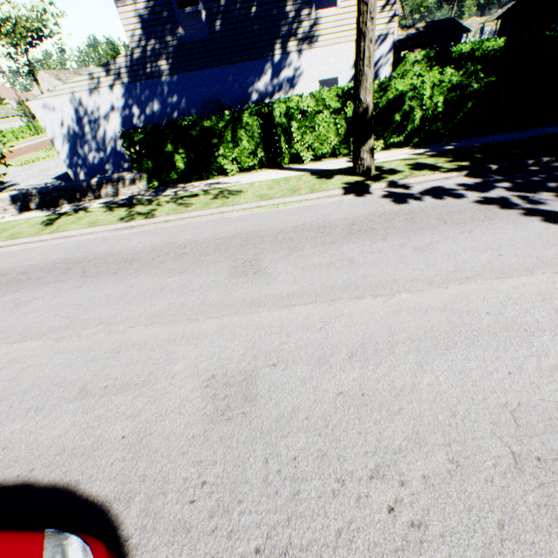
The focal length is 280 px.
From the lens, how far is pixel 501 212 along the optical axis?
5.86 meters

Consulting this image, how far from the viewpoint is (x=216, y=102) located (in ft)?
66.9

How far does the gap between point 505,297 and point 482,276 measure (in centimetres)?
51

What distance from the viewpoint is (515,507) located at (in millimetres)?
2227

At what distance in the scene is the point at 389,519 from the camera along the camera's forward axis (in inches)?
89.9

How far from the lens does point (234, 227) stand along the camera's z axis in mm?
7215

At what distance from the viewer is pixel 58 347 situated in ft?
14.8

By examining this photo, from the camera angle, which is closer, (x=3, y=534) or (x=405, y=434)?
(x=3, y=534)

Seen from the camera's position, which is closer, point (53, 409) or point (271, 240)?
point (53, 409)

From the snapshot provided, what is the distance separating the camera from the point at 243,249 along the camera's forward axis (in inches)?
243

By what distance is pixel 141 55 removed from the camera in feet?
36.0

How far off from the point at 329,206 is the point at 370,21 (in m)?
4.21

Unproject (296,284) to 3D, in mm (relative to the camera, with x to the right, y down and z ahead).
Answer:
(299, 100, 4914)

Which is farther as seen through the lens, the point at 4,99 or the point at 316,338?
the point at 4,99

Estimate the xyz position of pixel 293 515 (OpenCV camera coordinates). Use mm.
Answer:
(123, 2028, 2391)

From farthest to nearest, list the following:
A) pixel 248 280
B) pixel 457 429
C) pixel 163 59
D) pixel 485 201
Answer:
pixel 163 59
pixel 485 201
pixel 248 280
pixel 457 429

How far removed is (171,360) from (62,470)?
153 cm

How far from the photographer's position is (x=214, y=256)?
6.12m

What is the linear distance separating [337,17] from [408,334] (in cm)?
1260

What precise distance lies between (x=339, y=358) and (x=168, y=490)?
2.27m

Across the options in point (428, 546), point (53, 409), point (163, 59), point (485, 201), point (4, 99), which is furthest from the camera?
point (4, 99)

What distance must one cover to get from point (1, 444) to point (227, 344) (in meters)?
2.84

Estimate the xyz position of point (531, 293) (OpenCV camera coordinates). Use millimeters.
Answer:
(3590, 205, 3969)
